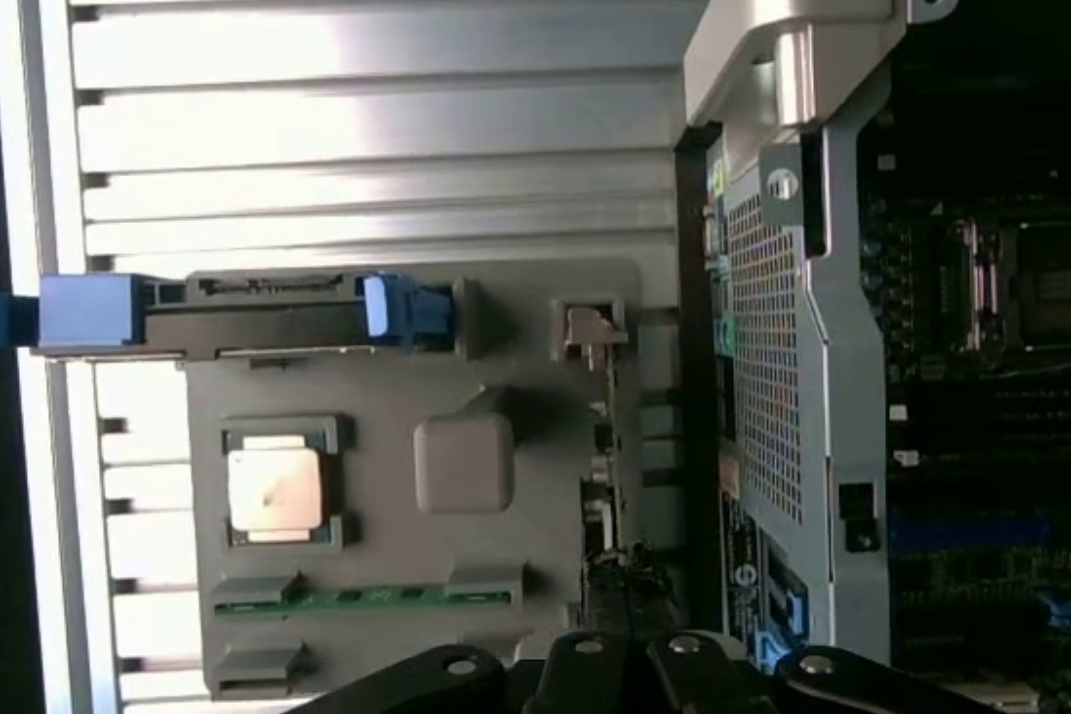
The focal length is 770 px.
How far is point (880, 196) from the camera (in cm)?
36.1
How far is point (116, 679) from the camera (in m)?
0.375
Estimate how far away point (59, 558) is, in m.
0.372
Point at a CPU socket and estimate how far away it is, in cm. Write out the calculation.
Pixel: (1054, 277)
Edge pixels: (1047, 211), (1055, 349)
Span in pixels = √((1055 - 1047)² + (349 - 211)²) = 138 px
True span ≈ 6.6 cm
Depth = focal length × true span / span in pixels = 770 × 6.6 / 138 = 36.8 cm
